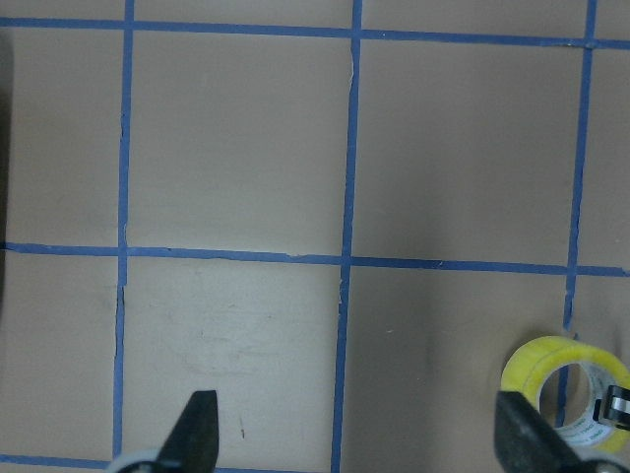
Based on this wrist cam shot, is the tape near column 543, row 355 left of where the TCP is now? No.
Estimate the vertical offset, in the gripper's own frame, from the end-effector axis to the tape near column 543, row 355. 8.6cm down.
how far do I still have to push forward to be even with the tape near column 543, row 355 27.3cm.
